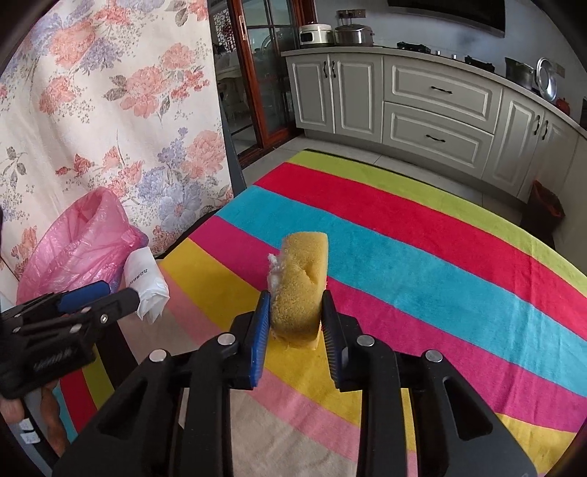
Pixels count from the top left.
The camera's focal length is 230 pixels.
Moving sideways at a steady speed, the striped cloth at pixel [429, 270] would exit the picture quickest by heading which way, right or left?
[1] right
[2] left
[1] right
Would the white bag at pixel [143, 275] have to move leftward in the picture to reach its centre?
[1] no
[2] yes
[1] no
